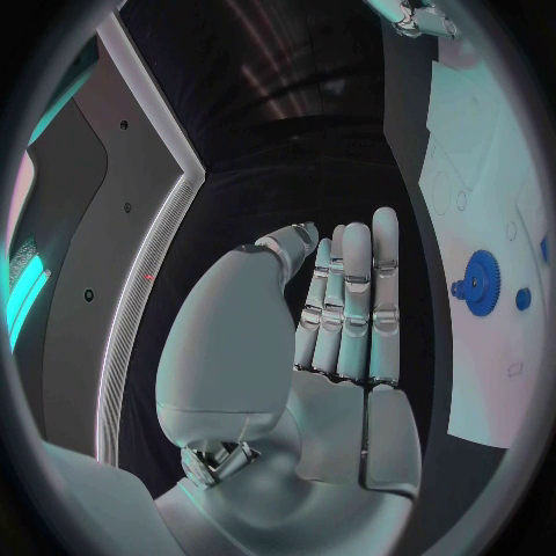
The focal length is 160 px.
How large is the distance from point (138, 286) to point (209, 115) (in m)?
1.318

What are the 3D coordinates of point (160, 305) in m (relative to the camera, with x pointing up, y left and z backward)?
(-0.158, 0.898, -0.972)

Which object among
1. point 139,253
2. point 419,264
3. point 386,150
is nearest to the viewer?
point 419,264

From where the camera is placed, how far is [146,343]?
91.5 cm

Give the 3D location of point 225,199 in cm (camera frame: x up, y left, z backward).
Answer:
(47.2, 40.8, -107.2)

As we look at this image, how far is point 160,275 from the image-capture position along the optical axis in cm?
109.5

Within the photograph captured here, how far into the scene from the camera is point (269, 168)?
1005mm

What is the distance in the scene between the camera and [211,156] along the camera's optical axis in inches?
51.68

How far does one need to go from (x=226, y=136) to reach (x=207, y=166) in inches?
15.37

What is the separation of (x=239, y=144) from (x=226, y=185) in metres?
0.371

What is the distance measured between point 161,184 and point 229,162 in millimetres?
662

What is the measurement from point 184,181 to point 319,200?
1.288m

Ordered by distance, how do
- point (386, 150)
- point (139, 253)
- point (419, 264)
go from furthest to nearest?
point (139, 253) > point (386, 150) > point (419, 264)

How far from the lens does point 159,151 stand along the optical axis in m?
1.023

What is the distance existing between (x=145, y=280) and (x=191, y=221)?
564 millimetres

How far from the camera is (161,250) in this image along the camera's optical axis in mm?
1118

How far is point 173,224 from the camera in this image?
3.897 feet

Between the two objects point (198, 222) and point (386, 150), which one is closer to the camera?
point (386, 150)

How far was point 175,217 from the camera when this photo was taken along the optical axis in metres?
1.200

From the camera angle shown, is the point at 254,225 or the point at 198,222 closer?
the point at 254,225

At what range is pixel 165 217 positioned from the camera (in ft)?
3.692

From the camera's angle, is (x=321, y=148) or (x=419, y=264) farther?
(x=321, y=148)

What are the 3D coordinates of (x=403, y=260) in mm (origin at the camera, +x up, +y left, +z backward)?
(61, -497, -514)
